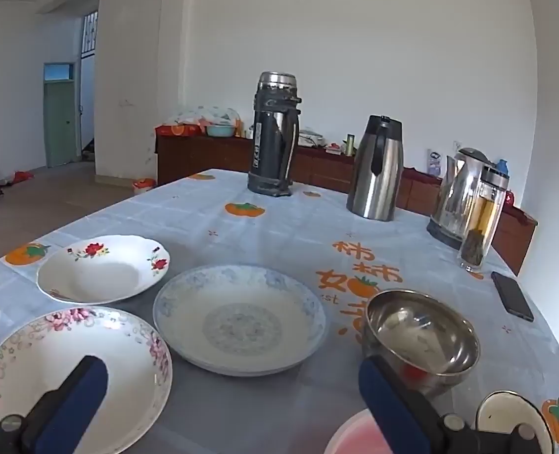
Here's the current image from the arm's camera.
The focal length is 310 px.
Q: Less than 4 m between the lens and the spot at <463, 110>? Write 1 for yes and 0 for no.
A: 1
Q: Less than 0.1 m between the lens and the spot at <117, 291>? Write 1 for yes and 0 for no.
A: 0
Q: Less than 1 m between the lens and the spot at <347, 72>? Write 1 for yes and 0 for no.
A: 0
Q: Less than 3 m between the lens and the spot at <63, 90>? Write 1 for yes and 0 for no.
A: 0
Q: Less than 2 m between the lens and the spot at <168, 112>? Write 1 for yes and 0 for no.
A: 0
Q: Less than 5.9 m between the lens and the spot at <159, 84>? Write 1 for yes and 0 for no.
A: 1
